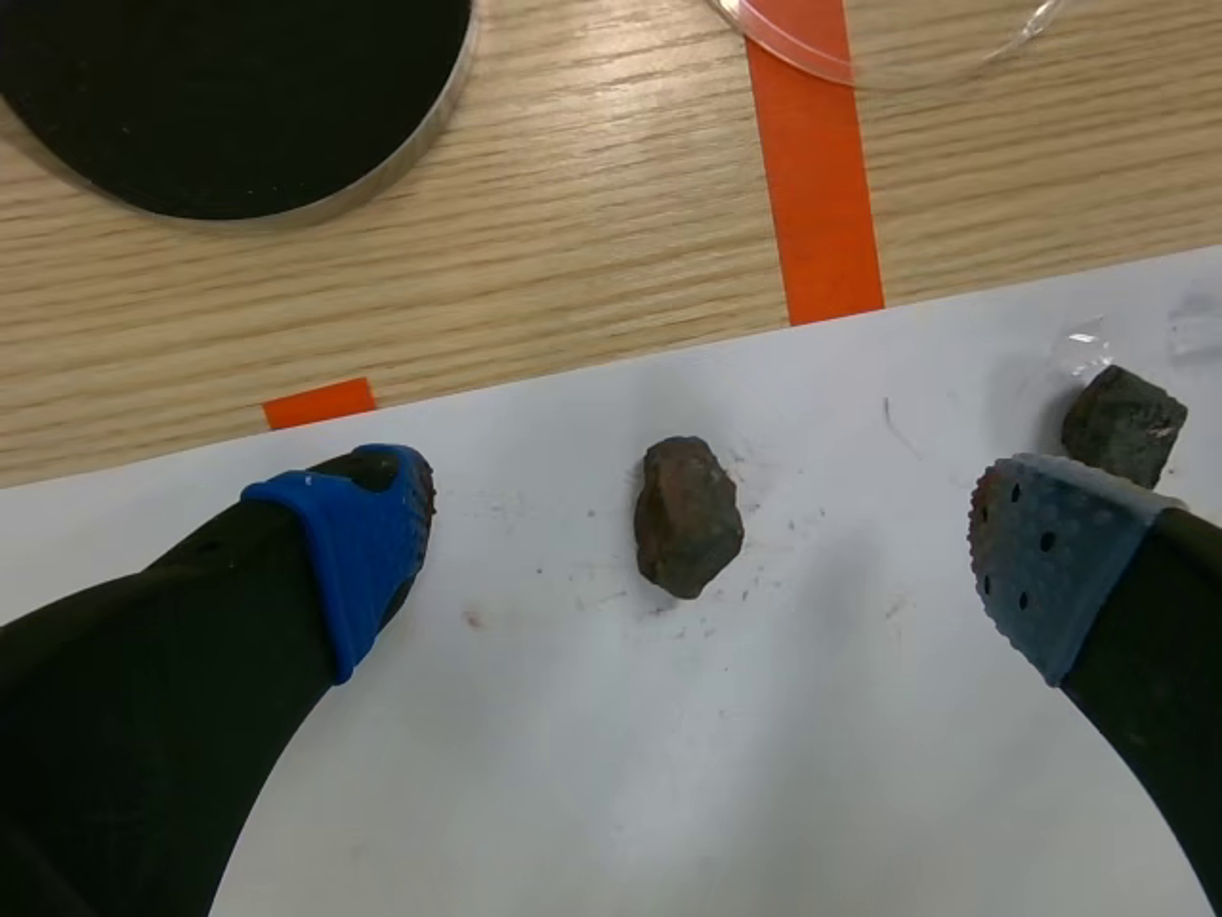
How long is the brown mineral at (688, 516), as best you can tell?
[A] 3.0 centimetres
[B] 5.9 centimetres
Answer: A
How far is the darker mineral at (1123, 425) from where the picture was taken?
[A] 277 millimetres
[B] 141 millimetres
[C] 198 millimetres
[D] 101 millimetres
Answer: B
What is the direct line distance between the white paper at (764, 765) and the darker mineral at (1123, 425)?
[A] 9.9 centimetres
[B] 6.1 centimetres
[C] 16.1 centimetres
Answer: A
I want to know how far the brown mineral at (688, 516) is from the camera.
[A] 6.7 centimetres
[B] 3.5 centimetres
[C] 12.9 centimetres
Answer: C
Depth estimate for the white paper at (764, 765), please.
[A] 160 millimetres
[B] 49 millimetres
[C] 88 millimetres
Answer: A
